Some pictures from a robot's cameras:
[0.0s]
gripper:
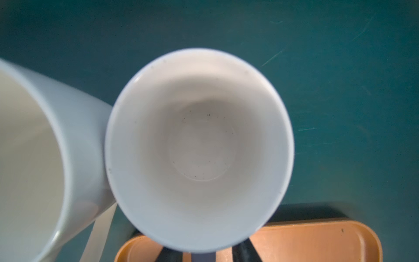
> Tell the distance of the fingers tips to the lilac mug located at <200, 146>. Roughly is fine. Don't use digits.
sixty millimetres
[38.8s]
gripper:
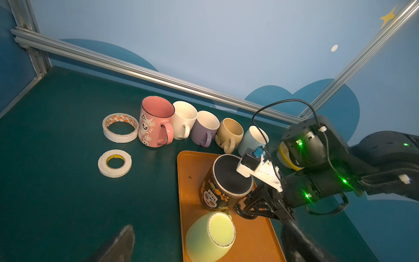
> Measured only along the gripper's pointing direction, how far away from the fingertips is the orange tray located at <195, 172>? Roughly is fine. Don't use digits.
two hundred eighty-seven millimetres
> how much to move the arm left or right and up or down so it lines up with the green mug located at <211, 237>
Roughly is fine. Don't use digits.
right: seven millimetres, down: one hundred fifty-seven millimetres
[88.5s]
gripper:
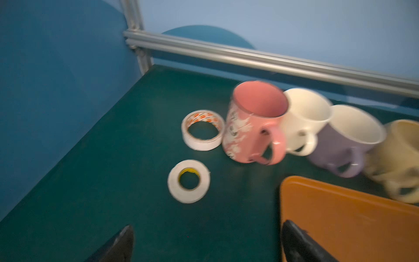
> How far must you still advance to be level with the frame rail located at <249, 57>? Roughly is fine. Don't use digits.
three hundred eighty-two millimetres
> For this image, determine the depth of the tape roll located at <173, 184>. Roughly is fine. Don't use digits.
two hundred fifty-one millimetres
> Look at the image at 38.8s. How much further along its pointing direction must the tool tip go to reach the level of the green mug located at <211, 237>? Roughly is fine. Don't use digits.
eighty-nine millimetres
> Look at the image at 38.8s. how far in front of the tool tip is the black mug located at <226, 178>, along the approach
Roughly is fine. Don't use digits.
one hundred ninety-five millimetres
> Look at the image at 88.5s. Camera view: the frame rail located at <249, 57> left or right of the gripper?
right
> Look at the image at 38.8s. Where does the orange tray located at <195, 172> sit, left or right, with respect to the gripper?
left
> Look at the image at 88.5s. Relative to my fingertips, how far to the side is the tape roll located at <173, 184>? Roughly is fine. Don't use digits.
left: fifty-seven millimetres
